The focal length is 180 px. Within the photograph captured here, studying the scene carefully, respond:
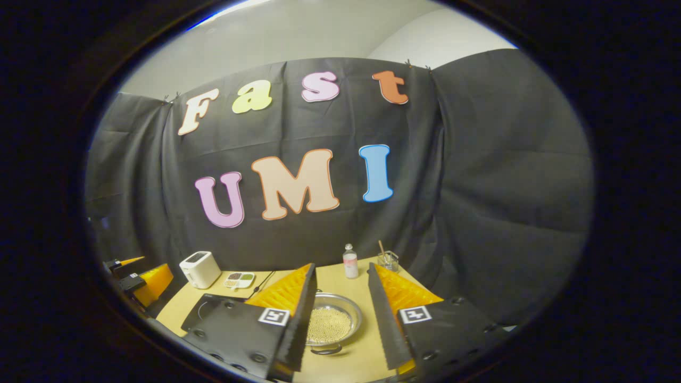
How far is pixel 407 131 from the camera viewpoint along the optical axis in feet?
2.696

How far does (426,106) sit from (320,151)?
28.63 inches

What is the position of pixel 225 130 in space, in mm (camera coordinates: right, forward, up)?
(-570, 643, 365)

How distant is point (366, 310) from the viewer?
463 millimetres

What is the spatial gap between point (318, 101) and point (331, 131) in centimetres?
19.8

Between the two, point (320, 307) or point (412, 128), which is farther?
point (412, 128)

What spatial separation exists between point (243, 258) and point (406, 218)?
932mm

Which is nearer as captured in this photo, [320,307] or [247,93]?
[320,307]

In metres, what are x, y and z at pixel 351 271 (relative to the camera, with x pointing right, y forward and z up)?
(0.047, 0.693, -0.385)

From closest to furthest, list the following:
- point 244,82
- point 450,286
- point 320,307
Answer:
point 320,307 < point 244,82 < point 450,286

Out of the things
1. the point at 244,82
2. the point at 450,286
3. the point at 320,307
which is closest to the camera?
the point at 320,307

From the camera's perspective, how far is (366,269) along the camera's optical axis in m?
0.755

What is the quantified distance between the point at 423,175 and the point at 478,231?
474 millimetres

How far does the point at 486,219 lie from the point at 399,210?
0.487 metres

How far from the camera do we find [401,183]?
2.816 feet

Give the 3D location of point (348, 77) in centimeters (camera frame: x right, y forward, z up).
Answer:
(3.9, 70.9, 71.8)

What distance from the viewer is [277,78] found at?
64.7 cm

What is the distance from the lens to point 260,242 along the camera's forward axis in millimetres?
767

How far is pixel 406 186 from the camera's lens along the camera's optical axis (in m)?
0.856

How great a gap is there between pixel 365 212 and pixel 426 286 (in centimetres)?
74.6

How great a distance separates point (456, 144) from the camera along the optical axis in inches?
30.43

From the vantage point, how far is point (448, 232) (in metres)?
0.847
